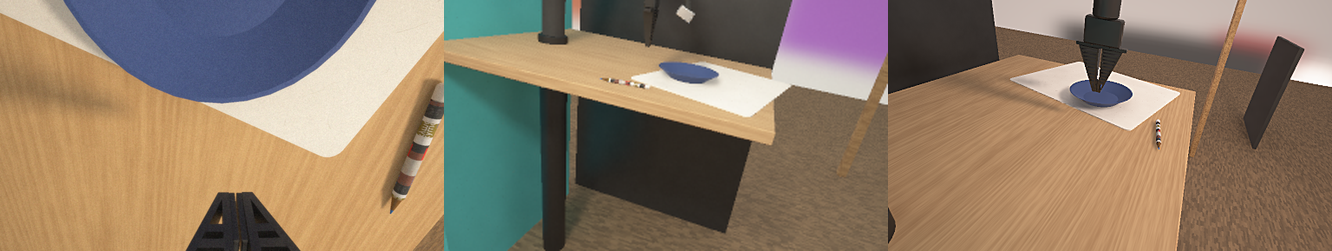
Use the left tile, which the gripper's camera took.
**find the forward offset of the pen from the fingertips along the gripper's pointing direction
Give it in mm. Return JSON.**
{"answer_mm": 53}

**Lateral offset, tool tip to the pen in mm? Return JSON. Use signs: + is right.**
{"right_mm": 134}

